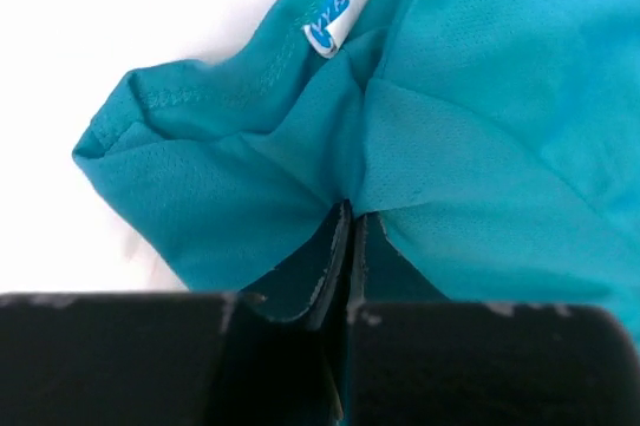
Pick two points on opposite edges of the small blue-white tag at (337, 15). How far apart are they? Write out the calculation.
Actual span ≈ 1.1 cm
Edge pixels: (321, 7), (354, 24)
Span in the image = √((354 - 321)² + (24 - 7)²) = 37 px
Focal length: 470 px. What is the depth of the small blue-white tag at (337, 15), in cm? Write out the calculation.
Distance = focal length × actual span / span in the image = 470 × 1.1 / 37 = 14.0 cm
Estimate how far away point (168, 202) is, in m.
0.134
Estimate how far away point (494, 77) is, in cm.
15.4
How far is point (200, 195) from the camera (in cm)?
13.5
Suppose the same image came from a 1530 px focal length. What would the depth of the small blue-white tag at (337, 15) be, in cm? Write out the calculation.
Distance = focal length × actual span / span in the image = 1530 × 1.1 / 37 = 45.5 cm
